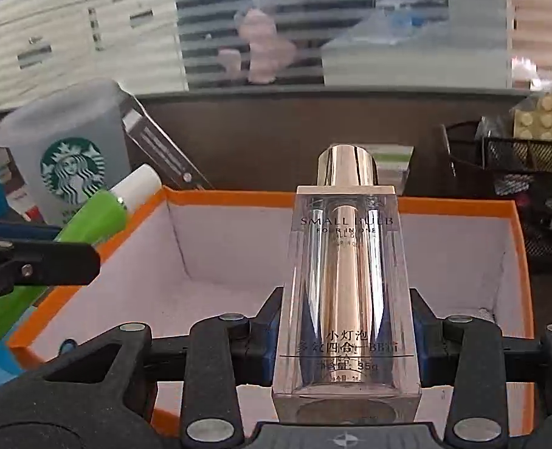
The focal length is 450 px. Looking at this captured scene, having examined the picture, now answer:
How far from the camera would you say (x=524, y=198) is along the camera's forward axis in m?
0.340

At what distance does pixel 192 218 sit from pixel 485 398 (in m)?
0.339

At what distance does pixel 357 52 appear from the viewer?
43.3cm

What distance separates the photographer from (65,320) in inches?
11.13

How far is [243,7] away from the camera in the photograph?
45.2cm

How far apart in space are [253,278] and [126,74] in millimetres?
347

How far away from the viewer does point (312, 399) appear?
0.091m

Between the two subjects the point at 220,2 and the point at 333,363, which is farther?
the point at 220,2

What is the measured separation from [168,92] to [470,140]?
0.371 meters

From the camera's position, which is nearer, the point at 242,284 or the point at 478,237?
the point at 478,237

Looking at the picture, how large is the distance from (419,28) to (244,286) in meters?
0.295

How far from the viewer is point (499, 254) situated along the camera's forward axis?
29.6 centimetres

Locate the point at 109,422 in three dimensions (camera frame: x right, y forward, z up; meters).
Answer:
(-0.025, 0.060, -0.029)

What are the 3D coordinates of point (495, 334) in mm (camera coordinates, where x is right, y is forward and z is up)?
(44, 83, -23)

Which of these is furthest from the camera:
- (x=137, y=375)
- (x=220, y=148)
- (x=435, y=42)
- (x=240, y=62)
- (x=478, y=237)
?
(x=220, y=148)

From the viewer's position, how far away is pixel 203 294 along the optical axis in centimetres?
41.6

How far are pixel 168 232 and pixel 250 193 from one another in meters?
0.094

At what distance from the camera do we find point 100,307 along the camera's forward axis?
31.6cm

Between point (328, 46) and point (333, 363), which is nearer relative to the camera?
point (333, 363)

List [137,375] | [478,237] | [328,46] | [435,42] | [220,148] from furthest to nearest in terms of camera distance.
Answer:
1. [220,148]
2. [328,46]
3. [435,42]
4. [478,237]
5. [137,375]

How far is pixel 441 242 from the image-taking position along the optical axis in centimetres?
30.8

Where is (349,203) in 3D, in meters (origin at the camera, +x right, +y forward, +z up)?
(0.022, 0.137, 0.006)

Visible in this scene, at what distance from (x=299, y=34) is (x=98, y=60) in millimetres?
303
